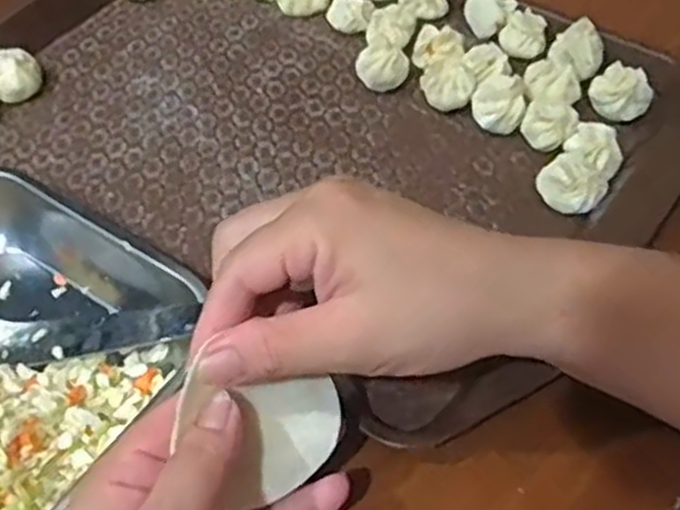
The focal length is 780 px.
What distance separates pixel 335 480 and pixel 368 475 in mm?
40

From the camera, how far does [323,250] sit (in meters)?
0.259

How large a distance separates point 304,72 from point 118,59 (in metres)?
0.124

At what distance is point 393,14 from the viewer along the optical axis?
0.496 m

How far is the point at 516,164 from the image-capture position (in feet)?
1.442

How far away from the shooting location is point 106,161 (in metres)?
0.449

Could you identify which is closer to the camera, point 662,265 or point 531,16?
point 662,265

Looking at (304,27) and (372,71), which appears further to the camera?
(304,27)

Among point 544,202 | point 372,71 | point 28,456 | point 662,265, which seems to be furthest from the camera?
point 372,71

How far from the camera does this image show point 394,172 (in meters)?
0.435

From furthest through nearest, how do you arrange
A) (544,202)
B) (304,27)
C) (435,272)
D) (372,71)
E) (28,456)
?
(304,27) > (372,71) > (544,202) > (28,456) > (435,272)

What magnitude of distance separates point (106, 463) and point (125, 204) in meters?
0.200

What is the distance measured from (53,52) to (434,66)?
0.253 metres

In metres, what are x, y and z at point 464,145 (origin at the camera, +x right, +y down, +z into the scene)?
(0.071, -0.062, 0.447)

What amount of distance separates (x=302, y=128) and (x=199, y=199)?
3.00 inches

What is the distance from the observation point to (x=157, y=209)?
426 mm

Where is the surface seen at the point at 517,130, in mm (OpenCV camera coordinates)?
(100, -71, 446)

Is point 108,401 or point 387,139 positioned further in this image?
point 387,139

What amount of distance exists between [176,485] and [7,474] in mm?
99

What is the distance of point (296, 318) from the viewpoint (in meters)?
0.263

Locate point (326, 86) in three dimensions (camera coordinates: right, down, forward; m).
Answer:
(-0.008, -0.104, 0.481)

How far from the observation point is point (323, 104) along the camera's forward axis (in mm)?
471

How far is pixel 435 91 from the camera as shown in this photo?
45.7cm
